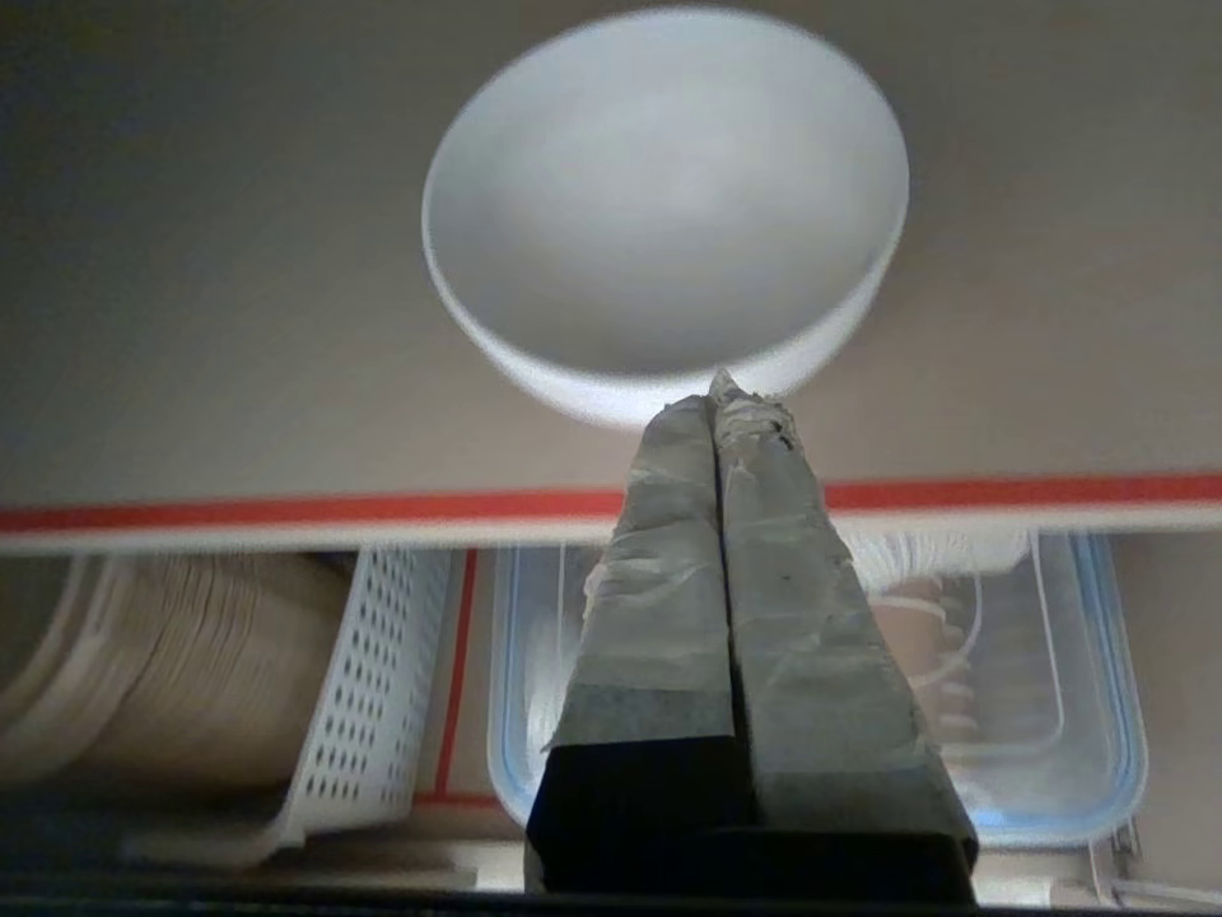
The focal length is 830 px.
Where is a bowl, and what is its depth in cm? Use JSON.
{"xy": [667, 195], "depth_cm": 25.9}
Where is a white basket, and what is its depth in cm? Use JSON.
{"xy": [350, 791], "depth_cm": 49.2}
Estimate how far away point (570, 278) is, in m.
0.240
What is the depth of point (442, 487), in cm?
24.3
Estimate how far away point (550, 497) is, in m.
0.237
